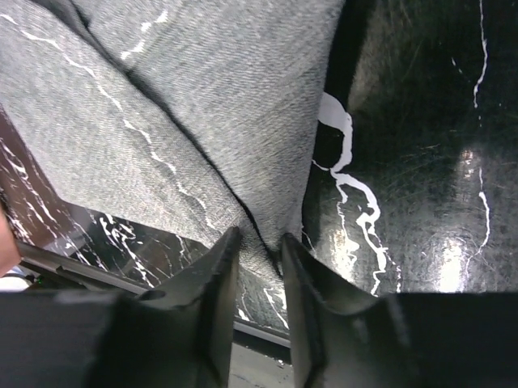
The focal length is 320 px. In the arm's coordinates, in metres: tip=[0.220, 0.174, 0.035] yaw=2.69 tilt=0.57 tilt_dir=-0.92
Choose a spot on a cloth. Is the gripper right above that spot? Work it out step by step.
Cloth: at (164, 113)
Going straight down, the gripper lands at: (265, 230)
Gap right in the picture ≈ -0.058 m
Gap up in the picture ≈ 0.047 m
Picture right, in the arm's axes = (cos(yaw), sin(yaw)) = (cos(2.69), sin(2.69)) = (-0.900, 0.436)
Picture up, in the arm's axes = (-sin(yaw), cos(yaw)) = (-0.436, -0.900)
Move = gap right × picture right + gap up × picture up = -0.058 × (-0.900, 0.436) + 0.047 × (-0.436, -0.900) = (0.032, -0.068) m
Target = tip + move = (0.220, 0.174) + (0.032, -0.068) = (0.252, 0.106) m
Length of the move = √(0.032² + (-0.068)²) = 0.075 m
Lined up (within 0.02 m)? 0.075 ≥ 0.02, so no
